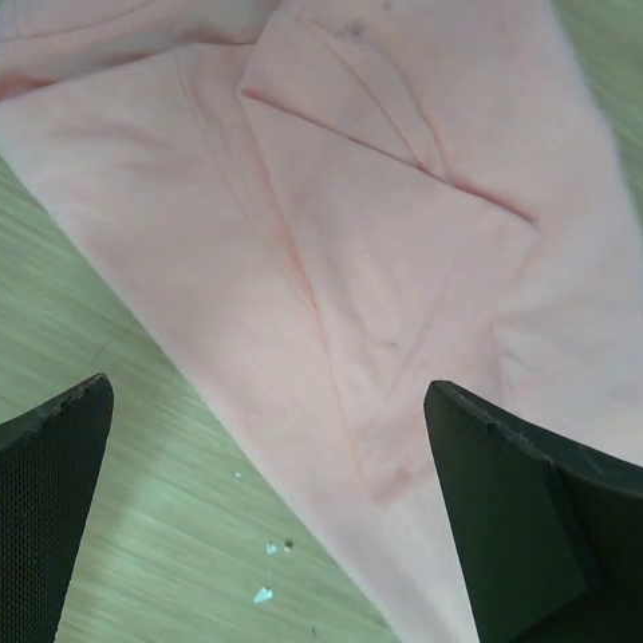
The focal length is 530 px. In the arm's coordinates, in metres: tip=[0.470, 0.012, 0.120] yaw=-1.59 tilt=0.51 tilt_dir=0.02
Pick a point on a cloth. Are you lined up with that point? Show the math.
Cloth: pixel (351, 204)
Where the gripper would land: (280, 275)
Error right in the picture ≈ 0.033 m
Error up in the picture ≈ 0.036 m
Picture right, in the arm's axes = (cos(yaw), sin(yaw)) = (cos(-1.59), sin(-1.59)) = (-0.019, -1.000)
Picture up, in the arm's axes = (-sin(yaw), cos(yaw)) = (1.000, -0.019)
Move = error right * picture right + error up * picture up = 0.033 * (-0.019, -1.000) + 0.036 * (1.000, -0.019) = (0.035, -0.034) m
Goal = tip + move = (0.470, 0.012) + (0.035, -0.034) = (0.505, -0.022) m
Length of the move = sqrt(0.035^2 + (-0.034)^2) = 0.049 m
Lined up (within 0.02 m)? 0.049 >= 0.02, so no
